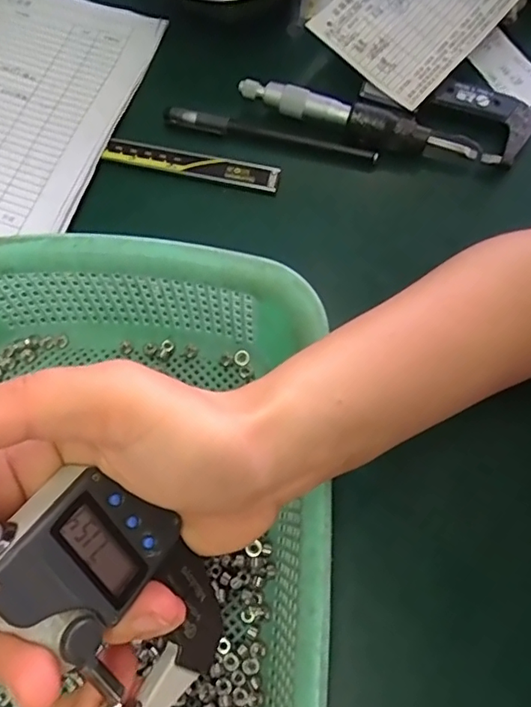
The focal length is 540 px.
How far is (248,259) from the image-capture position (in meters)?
0.26

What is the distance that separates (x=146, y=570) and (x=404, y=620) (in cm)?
18.4

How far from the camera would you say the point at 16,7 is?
0.38m

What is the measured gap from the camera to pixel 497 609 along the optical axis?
295 mm

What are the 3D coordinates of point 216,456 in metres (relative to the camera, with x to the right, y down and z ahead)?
(-0.014, 0.030, 0.157)

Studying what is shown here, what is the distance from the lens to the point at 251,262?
256mm

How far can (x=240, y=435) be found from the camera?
16.4 centimetres

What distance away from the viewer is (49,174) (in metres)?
0.34

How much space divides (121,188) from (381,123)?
168mm

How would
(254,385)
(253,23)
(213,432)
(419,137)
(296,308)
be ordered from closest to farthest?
(213,432), (254,385), (296,308), (419,137), (253,23)

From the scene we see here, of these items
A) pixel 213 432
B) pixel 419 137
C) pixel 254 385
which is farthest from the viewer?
pixel 419 137

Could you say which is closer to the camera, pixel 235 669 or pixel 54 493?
pixel 54 493

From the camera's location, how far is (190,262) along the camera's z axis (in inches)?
10.06

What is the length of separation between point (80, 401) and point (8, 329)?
19.6cm

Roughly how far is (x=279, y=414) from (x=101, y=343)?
0.571 feet

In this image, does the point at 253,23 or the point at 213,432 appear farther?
the point at 253,23

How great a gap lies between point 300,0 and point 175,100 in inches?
4.40

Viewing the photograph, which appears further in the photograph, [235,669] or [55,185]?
[55,185]

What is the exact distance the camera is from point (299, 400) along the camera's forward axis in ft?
0.60

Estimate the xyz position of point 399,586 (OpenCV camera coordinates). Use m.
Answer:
(0.073, 0.127, 0.299)

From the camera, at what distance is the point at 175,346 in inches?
12.39

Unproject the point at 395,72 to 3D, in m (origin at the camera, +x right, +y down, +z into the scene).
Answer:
(0.080, -0.175, 0.340)
